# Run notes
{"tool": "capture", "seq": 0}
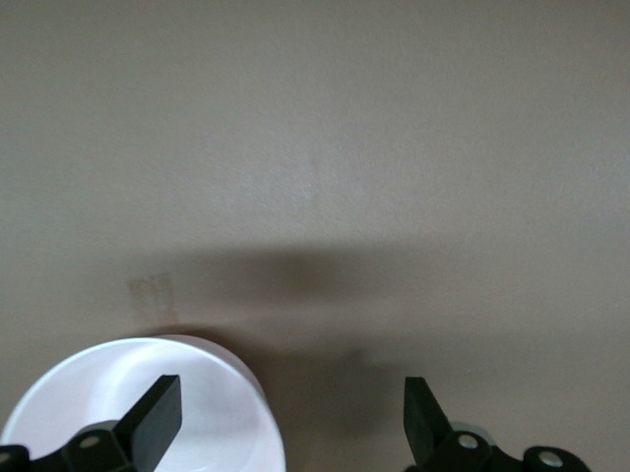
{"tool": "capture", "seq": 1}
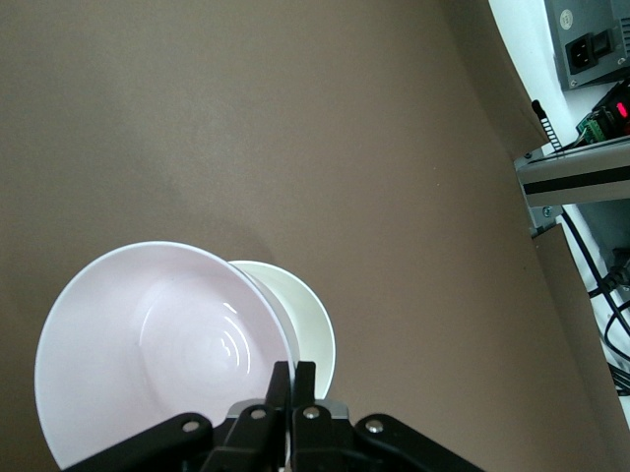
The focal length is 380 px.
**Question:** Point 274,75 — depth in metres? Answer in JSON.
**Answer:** {"answer_m": 0.282}

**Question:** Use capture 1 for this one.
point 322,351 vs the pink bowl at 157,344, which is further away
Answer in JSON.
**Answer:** {"answer": "point 322,351"}

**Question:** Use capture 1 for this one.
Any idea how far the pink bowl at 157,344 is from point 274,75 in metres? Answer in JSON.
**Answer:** {"answer_m": 0.203}

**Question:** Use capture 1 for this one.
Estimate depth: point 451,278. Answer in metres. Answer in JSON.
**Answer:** {"answer_m": 0.330}

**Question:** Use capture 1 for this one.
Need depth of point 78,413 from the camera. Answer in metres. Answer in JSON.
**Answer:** {"answer_m": 0.157}

